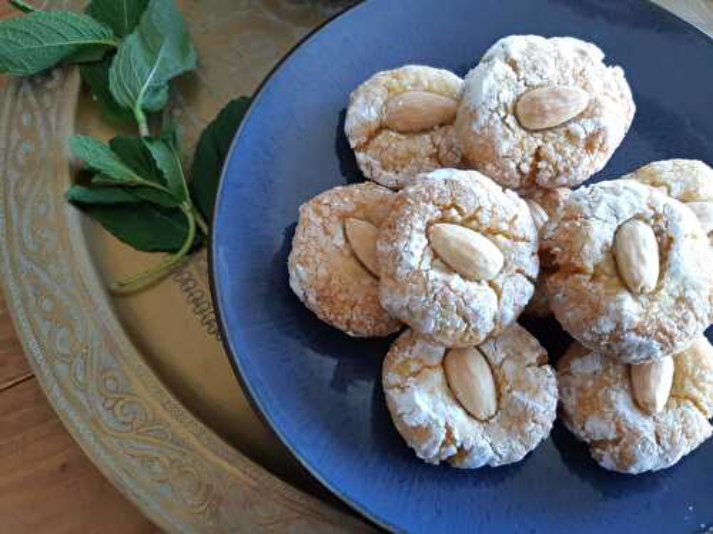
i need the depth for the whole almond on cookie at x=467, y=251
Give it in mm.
Around 330 mm.
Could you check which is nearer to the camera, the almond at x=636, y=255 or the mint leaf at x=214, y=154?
The almond.
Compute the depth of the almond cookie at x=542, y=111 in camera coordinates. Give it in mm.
Around 347 mm.
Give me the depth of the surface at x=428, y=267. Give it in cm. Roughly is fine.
Around 33 cm.
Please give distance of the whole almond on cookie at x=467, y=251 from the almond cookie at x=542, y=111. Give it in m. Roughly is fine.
Around 0.05 m.
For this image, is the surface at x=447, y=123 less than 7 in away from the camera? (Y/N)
N.
